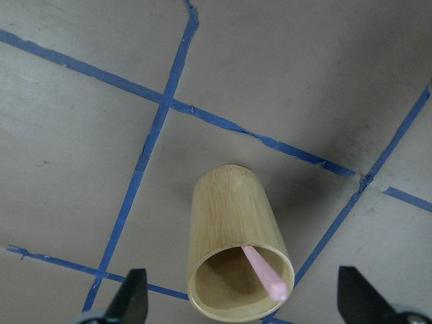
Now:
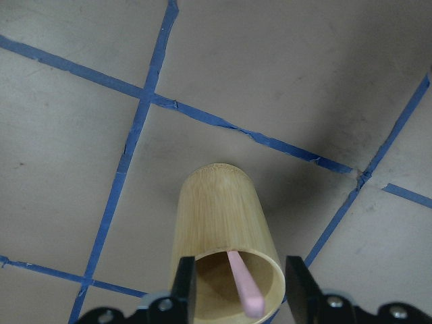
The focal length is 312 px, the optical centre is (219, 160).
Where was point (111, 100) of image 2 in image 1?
[132, 104]
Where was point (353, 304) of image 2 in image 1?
on the gripper
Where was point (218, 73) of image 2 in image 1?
[233, 82]
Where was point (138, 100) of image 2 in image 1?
[157, 105]
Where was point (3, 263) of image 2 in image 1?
[22, 255]
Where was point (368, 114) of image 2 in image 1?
[372, 122]
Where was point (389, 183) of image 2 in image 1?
[389, 187]
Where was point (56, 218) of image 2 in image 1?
[75, 213]
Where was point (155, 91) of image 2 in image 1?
[174, 97]
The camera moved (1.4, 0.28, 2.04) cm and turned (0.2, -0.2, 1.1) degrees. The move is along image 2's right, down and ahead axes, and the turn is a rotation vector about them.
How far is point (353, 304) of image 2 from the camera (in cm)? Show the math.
Match in image 1: it moves with the camera, so can't triangulate
Depth ≈ 11.2 cm
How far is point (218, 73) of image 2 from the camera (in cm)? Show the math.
Match in image 1: (233, 82)
Lens distortion: small
Without the rotation = (233, 82) rotated by (-0.2, 0.2, -1.1) degrees = (233, 83)
Disparity in x = 233 - 218 = 15 px
Pixels from centre = 233 - 219 = 14 px
Depth = (focal length * move right - pixels from centre * move ahead) / disparity = (312 * 1.4 - 14 * 2.04) / 15 = (436.8 - 28.56) / 15 = 408.24 / 15 = 27.2 cm
